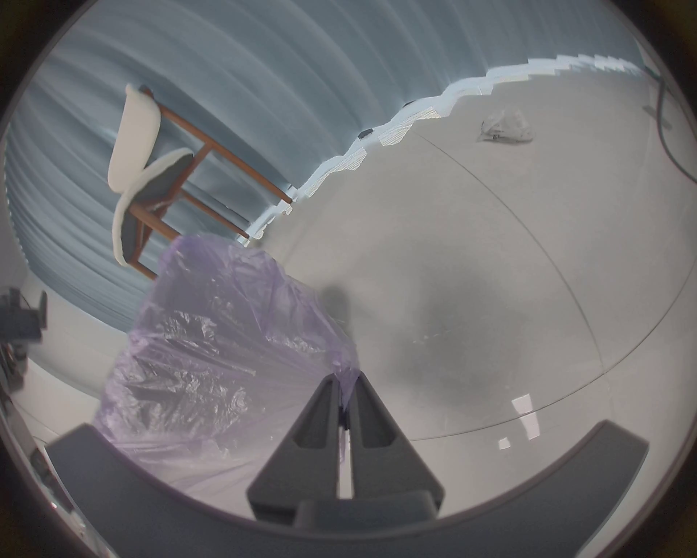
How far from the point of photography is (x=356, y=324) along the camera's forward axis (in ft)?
0.945

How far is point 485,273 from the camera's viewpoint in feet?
0.667

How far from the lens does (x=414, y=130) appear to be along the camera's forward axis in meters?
0.450

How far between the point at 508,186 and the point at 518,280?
0.534 feet

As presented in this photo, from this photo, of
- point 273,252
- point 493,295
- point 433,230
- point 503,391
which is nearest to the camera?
point 503,391

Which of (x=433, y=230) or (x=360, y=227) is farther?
(x=360, y=227)

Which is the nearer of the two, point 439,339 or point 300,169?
point 439,339

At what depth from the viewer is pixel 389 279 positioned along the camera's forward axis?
11.34 inches

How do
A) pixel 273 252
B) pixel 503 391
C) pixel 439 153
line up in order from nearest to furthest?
1. pixel 503 391
2. pixel 439 153
3. pixel 273 252

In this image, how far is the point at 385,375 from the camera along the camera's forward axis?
224 mm

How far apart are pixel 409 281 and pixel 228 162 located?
0.742m

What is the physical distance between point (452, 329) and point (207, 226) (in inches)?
43.33

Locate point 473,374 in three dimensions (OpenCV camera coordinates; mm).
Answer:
(135, 102, 165)

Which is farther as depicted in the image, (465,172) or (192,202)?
(192,202)

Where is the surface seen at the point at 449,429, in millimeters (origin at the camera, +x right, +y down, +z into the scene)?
(109, 160, 151)

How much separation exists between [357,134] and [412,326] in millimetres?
671

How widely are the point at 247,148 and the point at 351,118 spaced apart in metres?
0.404

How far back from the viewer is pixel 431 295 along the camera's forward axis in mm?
236

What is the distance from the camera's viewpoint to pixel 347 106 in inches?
19.48

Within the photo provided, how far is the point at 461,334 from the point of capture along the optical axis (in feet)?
0.632

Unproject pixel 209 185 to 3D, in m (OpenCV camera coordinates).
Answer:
(-0.609, -0.414, 0.662)

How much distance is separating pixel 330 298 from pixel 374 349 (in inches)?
5.19

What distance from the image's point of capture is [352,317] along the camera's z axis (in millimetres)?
298
